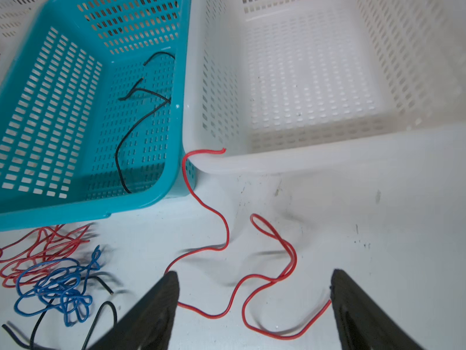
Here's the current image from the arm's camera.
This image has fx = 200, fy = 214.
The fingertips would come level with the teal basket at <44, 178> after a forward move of 18.1 cm.
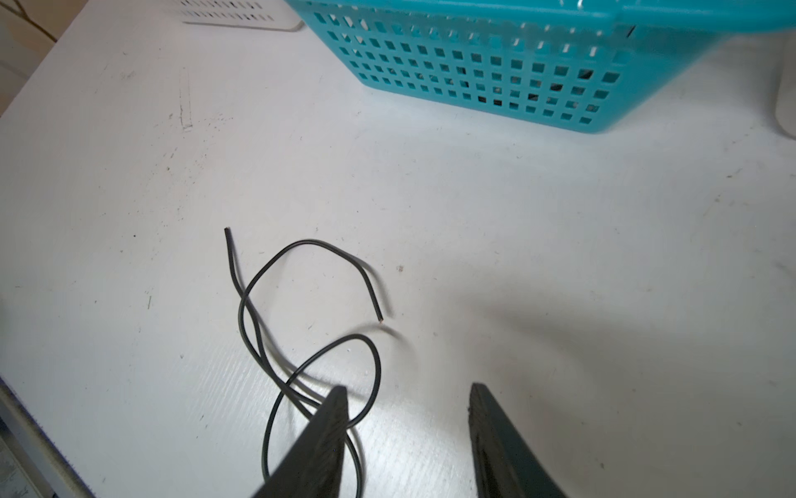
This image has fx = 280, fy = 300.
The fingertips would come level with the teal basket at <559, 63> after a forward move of 8.9 cm.
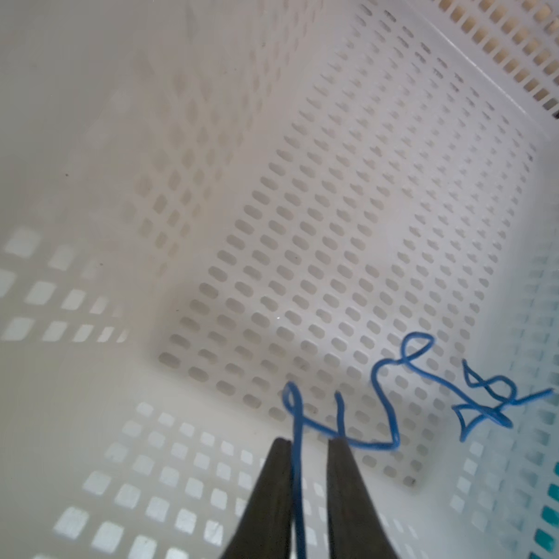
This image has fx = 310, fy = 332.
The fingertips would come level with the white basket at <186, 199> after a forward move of 8.8 cm.
